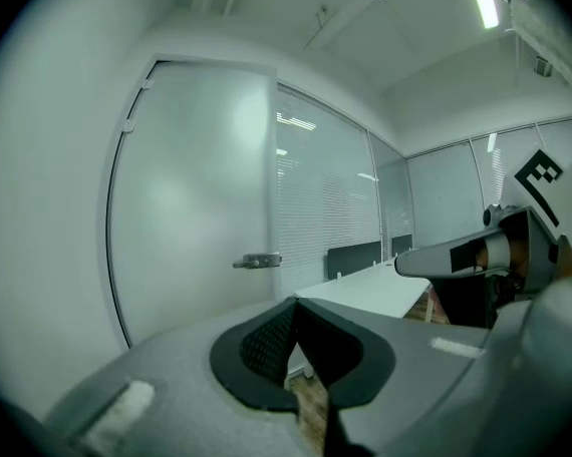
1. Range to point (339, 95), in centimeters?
It's about 129.3 centimeters away.
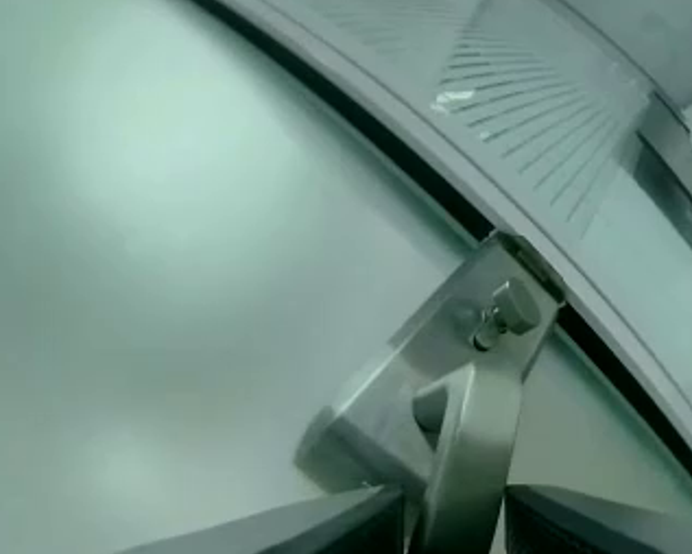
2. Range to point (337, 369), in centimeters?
It's about 15.5 centimeters away.
